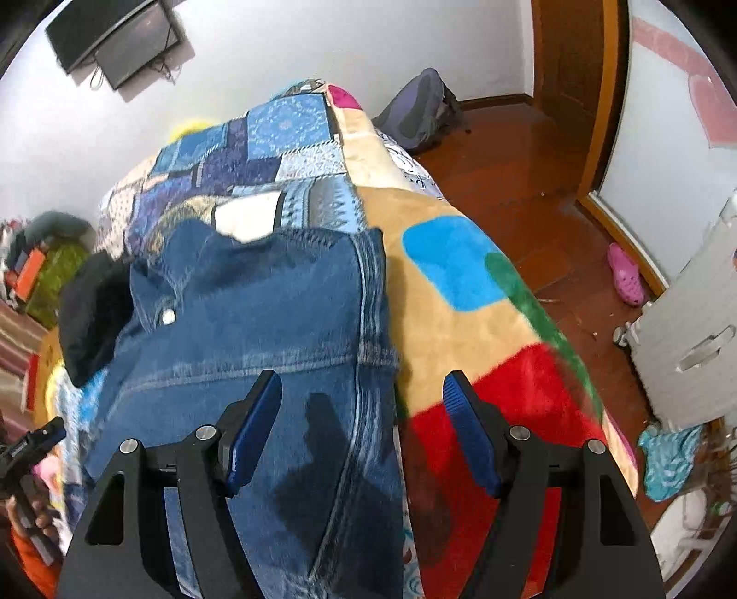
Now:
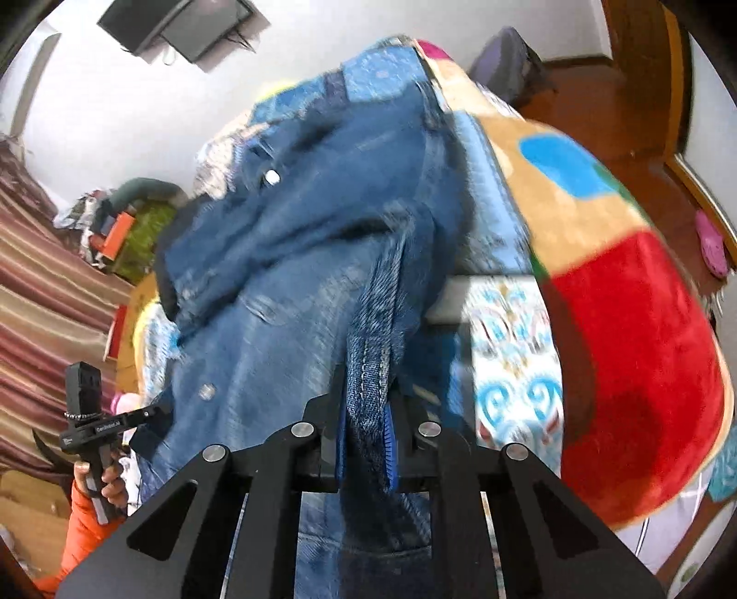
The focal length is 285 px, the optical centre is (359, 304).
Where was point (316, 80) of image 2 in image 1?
[221, 128]
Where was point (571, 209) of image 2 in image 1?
[448, 326]
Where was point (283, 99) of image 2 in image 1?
[188, 147]
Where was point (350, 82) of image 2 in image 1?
[252, 134]
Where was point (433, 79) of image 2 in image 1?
[336, 134]
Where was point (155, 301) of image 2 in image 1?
[61, 364]
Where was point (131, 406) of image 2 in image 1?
[53, 470]
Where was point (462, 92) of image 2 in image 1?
[363, 149]
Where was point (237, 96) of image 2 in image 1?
[152, 131]
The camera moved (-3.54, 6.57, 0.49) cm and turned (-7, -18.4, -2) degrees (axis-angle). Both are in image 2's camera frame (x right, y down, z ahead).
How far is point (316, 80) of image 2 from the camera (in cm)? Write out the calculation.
Match in image 1: (221, 128)
Lens distortion: too large to triangulate
Depth by eye: about 54.7 cm
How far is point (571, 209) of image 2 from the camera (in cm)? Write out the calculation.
Match in image 1: (448, 326)
Lens distortion: too large to triangulate
Depth by eye: about 15.3 cm
